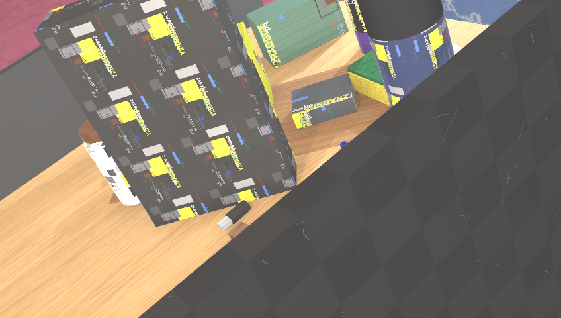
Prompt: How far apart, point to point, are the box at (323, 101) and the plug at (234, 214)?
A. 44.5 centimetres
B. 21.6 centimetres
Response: B

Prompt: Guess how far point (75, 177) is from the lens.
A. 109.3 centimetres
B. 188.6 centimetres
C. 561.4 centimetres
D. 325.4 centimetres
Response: A

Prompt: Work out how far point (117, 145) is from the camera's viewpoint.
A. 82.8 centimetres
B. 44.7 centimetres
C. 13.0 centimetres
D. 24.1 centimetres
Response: A

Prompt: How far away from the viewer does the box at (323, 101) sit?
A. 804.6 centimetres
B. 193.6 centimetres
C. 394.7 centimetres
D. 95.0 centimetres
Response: D

